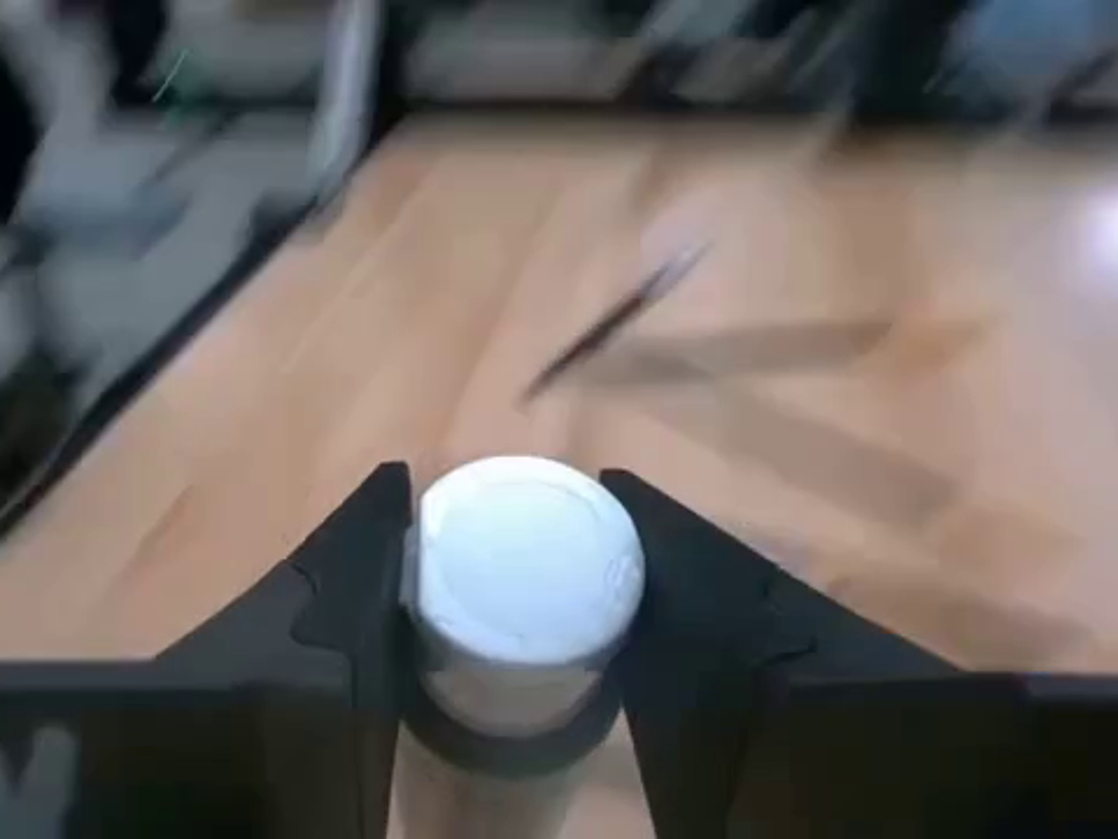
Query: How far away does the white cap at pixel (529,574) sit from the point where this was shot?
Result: I'd estimate 8.4 centimeters.
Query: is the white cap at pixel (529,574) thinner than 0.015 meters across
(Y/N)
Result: N.
